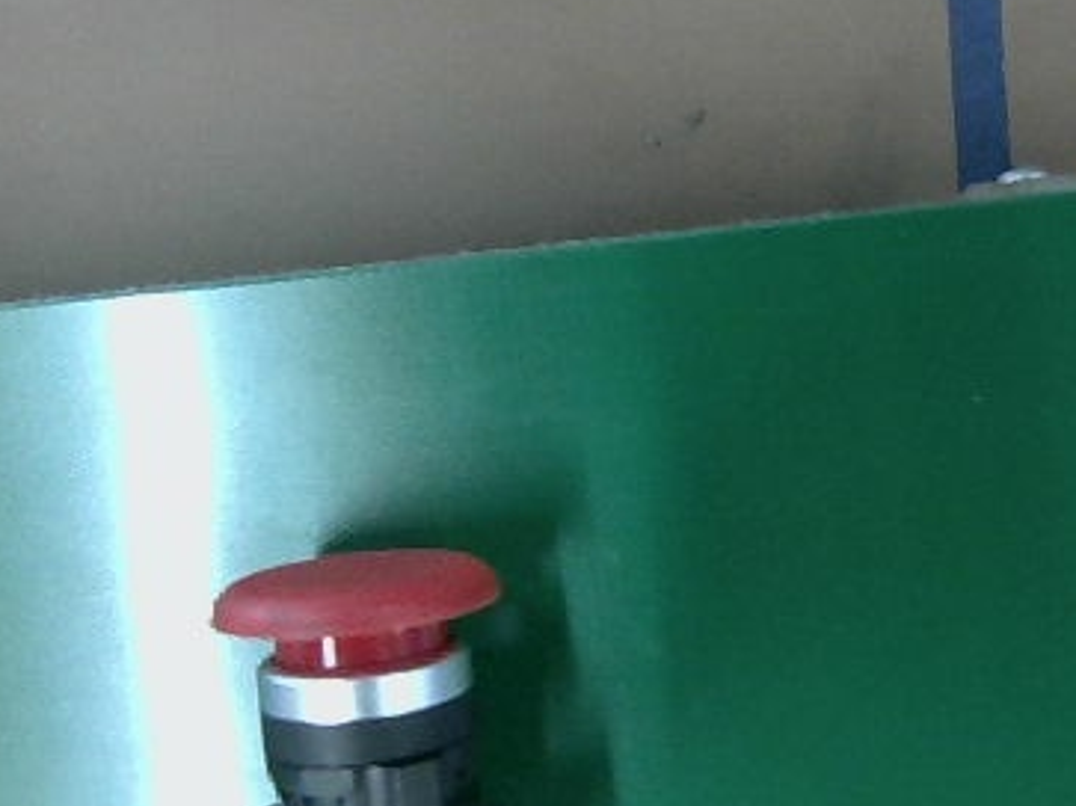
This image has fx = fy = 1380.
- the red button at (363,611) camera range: 19 centimetres.
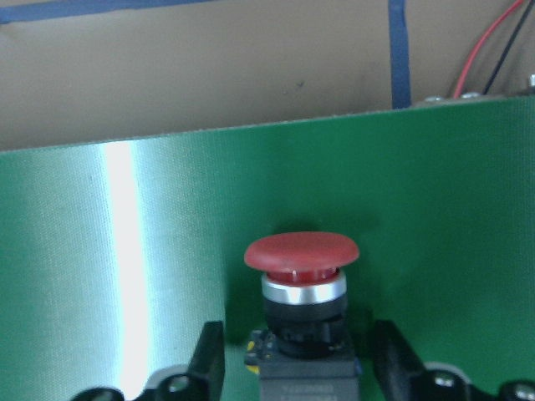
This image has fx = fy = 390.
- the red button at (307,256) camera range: 13 centimetres.
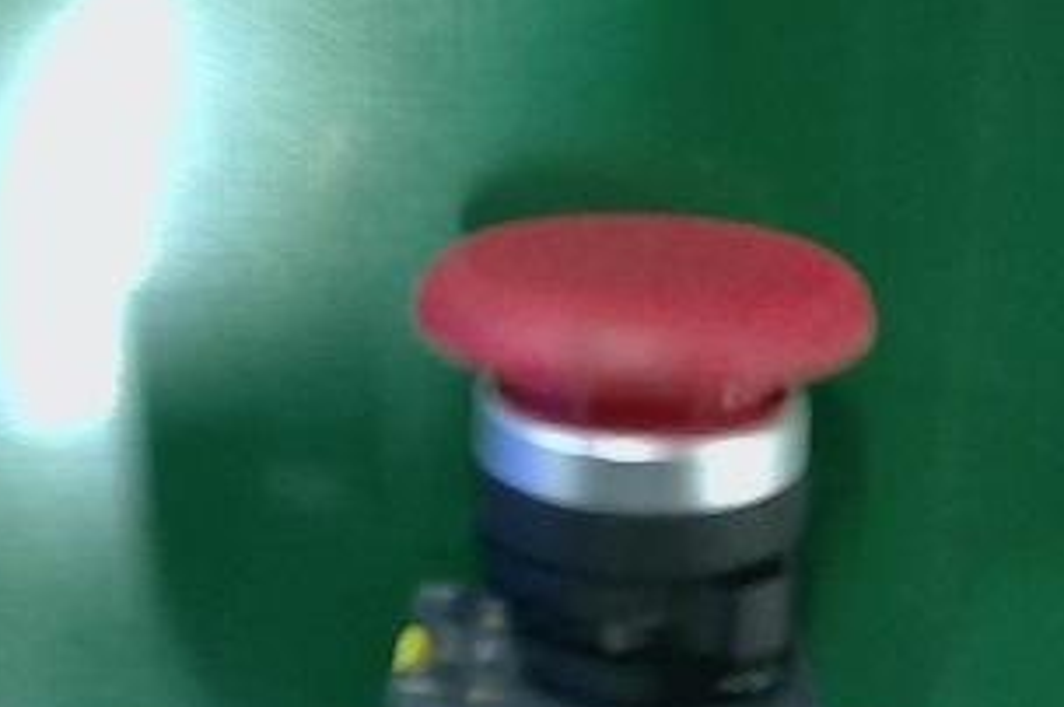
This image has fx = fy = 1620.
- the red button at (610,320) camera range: 14 centimetres.
